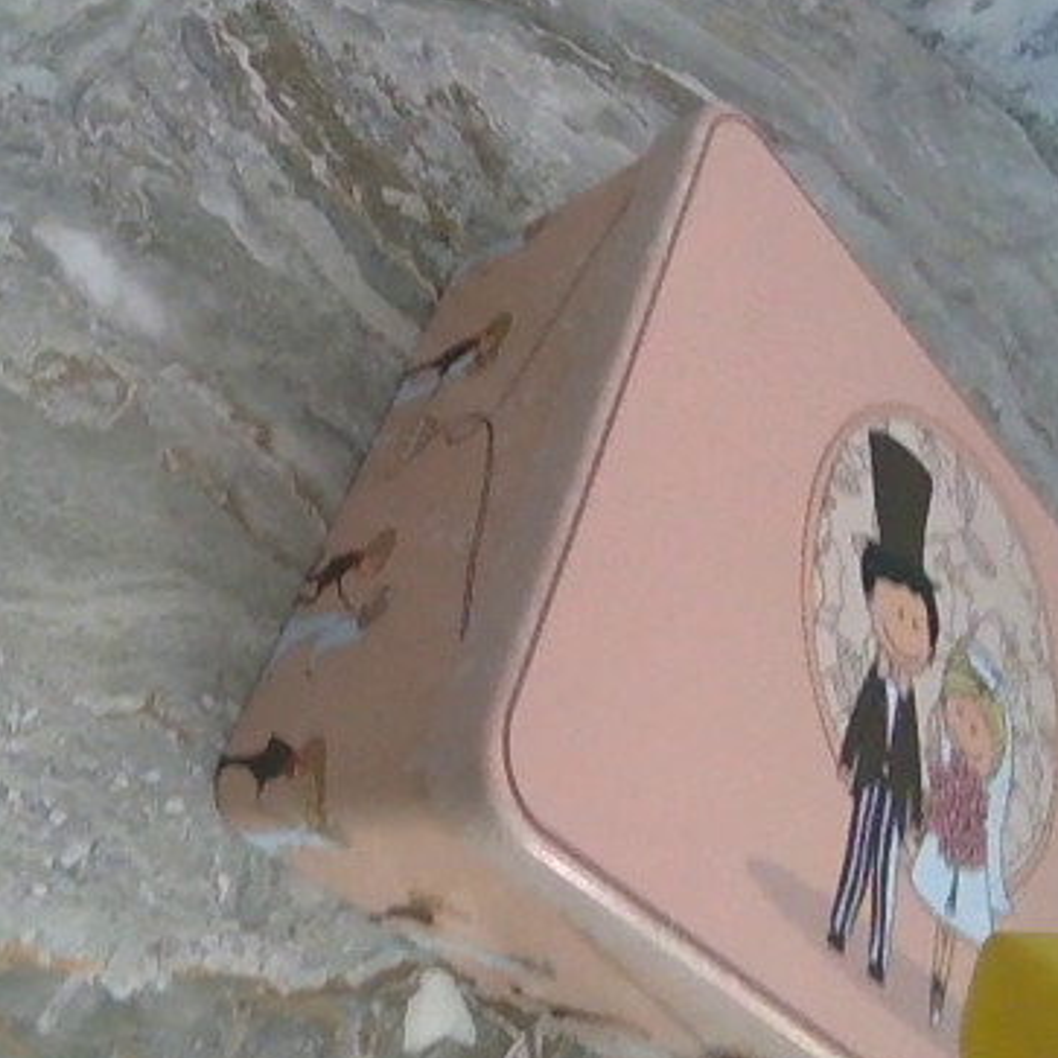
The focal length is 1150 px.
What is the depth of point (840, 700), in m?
0.233
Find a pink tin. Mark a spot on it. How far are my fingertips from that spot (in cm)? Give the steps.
Where the fingertips would meet: at (400, 997), depth ≈ 9.3 cm
Pink tin: at (698, 695), depth ≈ 20.5 cm
Forward = object depth - fingertip depth = 20.5 - 9.3 = 11.2 cm
Right of the fingertips ≈ 5.5 cm
Down from the fingertips ≈ -1.2 cm
Distance = √(forward² + right² + down²) = √(11.2² + 5.5² + (-1.2)²) = 12.5 cm
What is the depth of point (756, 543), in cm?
22.5
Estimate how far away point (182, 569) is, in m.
0.242
